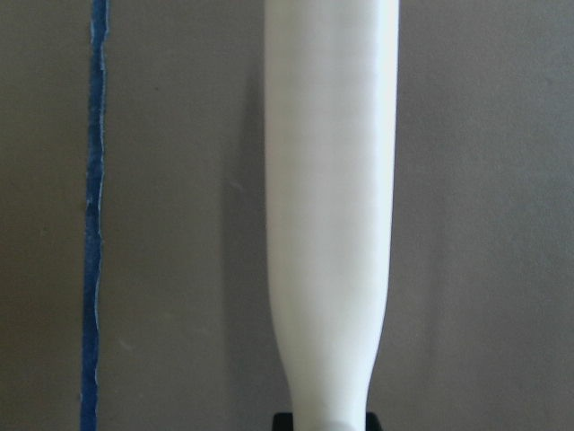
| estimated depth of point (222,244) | 22.6 centimeters |
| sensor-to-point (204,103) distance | 22.1 centimeters |
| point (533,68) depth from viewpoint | 21.1 centimeters |
